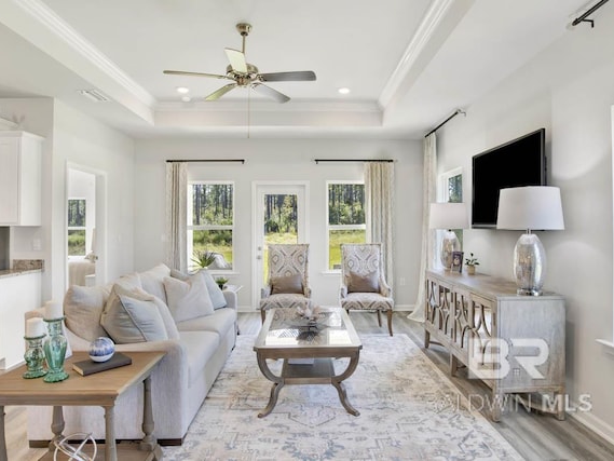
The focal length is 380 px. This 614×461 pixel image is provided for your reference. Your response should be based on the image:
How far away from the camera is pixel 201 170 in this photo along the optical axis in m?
6.09

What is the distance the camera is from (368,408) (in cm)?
274

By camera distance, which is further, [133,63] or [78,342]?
[133,63]

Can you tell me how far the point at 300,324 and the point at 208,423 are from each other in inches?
41.9

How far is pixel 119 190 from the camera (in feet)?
18.4

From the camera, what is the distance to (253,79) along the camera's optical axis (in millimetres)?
3154

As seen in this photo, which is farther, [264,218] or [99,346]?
[264,218]

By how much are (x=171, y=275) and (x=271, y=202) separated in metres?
2.50

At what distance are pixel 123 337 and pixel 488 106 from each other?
155 inches

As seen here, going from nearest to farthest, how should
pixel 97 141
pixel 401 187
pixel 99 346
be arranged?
pixel 99 346 → pixel 97 141 → pixel 401 187

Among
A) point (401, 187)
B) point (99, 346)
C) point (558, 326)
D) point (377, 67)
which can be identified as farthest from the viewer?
point (401, 187)

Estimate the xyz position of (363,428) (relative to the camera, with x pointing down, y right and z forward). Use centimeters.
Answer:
(128, 36, 248)

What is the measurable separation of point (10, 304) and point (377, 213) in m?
4.66

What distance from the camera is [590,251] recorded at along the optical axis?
2504 mm

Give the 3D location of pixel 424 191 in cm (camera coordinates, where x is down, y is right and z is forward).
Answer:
(-58, 176, 570)

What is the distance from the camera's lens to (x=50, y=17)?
10.0 feet

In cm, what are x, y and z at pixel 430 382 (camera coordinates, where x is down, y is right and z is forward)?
(128, 104, 321)

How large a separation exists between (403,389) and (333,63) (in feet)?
10.5

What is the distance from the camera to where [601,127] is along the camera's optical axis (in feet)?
7.90

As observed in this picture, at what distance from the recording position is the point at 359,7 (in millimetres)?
2950

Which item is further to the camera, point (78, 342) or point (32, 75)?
point (32, 75)

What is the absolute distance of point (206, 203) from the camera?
6.16 metres

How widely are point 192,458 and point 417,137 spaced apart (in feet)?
17.2
